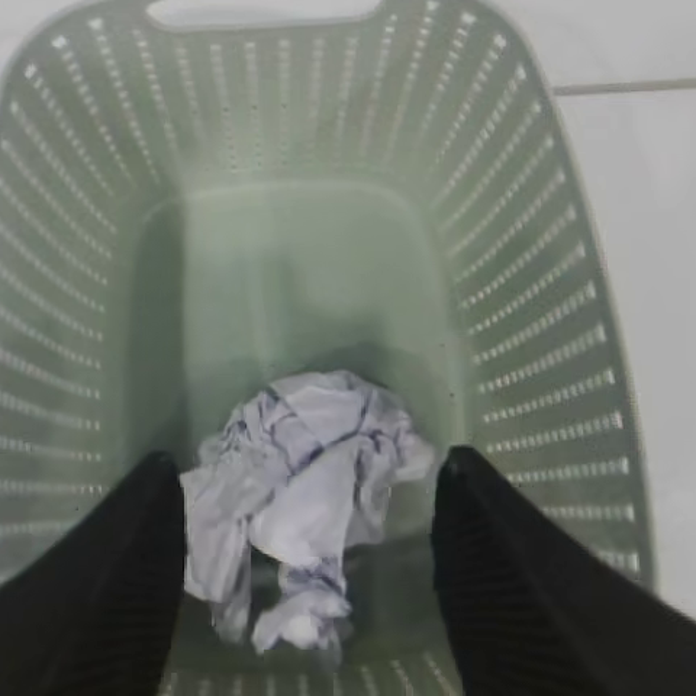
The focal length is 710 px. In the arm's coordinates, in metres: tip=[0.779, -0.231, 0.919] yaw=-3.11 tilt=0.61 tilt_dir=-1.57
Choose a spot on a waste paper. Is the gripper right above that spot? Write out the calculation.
Waste paper: pixel (296, 500)
Spot straight below the gripper: (293, 463)
Gap right in the image ≈ 0.001 m
Gap up in the image ≈ -0.010 m
Image right, in the arm's axes = (cos(yaw), sin(yaw)) = (cos(-3.11), sin(-3.11)) = (-1.000, -0.032)
Image up, in the arm's axes = (-sin(yaw), cos(yaw)) = (0.032, -1.000)
Move = gap right × image right + gap up × image up = 0.001 × (-1.000, -0.032) + (-0.010) × (0.032, -1.000) = (-0.001, 0.010) m
New position = tip + move = (0.779, -0.231) + (-0.001, 0.010) = (0.778, -0.221) m
Distance to move = √((-0.001)² + 0.010²) = 0.010 m
Lined up (within 0.02 m)? 0.010 < 0.02, so yes
